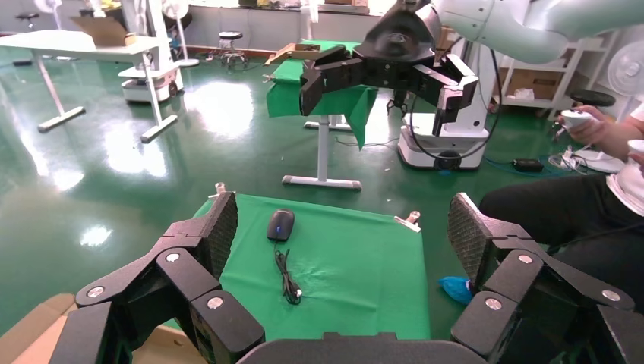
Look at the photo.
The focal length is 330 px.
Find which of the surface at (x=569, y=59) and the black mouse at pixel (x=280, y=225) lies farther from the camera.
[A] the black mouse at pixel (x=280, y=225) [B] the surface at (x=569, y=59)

B

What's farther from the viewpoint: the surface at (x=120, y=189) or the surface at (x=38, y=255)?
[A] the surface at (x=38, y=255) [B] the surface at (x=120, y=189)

B

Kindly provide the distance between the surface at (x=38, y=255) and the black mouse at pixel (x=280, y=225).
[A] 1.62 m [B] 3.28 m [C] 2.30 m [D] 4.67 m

A

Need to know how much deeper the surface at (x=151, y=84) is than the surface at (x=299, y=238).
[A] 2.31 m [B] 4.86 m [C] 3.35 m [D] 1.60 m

A

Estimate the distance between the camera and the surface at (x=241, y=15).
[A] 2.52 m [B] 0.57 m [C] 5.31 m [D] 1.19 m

C

